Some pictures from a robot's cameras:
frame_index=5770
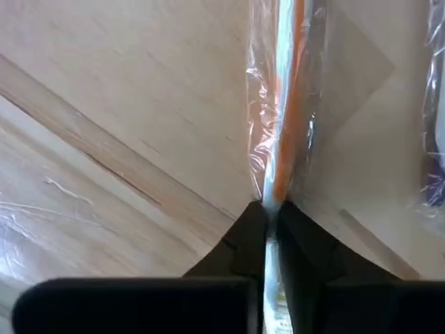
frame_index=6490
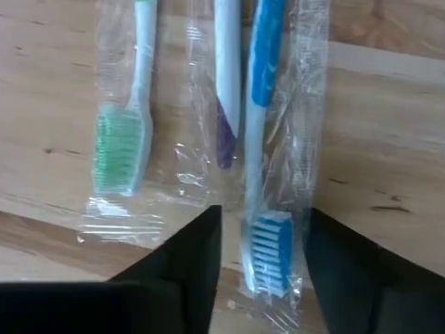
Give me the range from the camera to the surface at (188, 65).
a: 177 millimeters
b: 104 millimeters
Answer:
b: 104 millimeters
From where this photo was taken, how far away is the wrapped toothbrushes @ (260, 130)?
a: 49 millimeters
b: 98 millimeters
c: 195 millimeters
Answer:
b: 98 millimeters
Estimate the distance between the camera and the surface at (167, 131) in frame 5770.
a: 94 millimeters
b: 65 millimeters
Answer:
a: 94 millimeters
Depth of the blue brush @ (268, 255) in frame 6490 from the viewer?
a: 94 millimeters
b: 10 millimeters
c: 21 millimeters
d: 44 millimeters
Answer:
a: 94 millimeters
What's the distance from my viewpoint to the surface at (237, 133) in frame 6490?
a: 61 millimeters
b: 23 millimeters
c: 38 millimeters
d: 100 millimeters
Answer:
d: 100 millimeters
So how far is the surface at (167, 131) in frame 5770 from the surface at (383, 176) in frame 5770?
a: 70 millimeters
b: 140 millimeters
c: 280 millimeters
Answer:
a: 70 millimeters
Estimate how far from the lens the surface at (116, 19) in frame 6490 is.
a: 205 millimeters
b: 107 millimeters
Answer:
b: 107 millimeters
